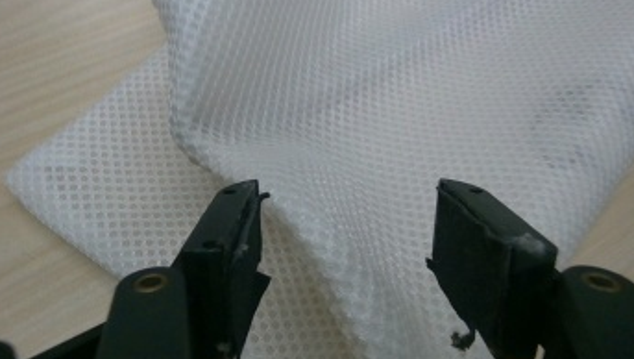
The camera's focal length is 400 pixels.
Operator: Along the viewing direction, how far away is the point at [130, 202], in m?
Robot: 0.158
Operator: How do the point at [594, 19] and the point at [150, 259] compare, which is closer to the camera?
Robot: point at [150, 259]
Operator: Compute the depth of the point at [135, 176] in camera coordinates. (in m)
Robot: 0.162
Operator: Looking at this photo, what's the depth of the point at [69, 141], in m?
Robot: 0.165
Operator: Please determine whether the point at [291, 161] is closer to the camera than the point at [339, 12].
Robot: Yes.
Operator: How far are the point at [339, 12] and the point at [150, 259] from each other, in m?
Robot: 0.138
